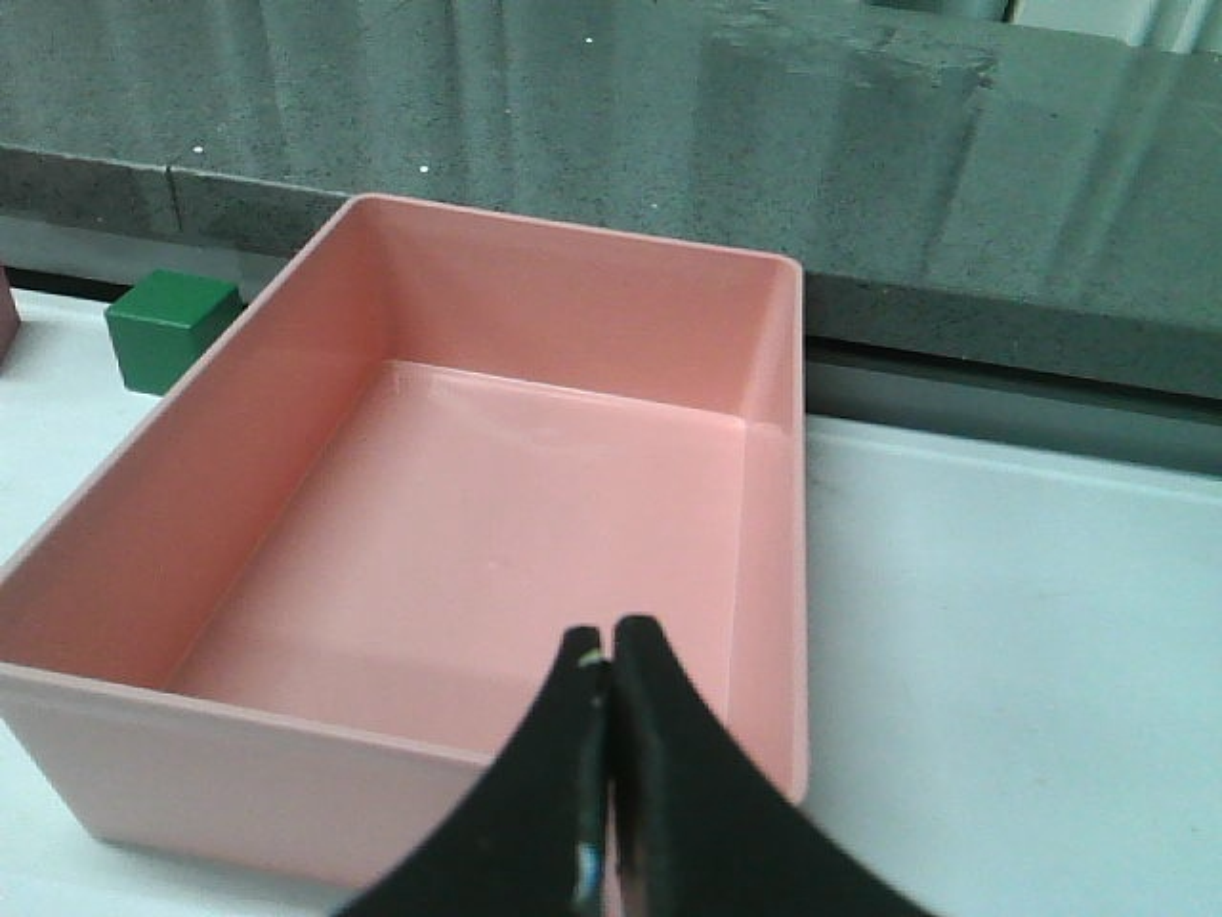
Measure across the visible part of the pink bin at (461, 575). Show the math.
Physical size ≈ 25.4 cm
Opposite edges: (25, 545), (804, 538)
Size in the image = √((804 - 25)² + (545 - 538)²) = 779 px
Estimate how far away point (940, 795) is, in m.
0.361
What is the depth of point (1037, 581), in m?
0.457
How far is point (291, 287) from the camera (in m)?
0.431
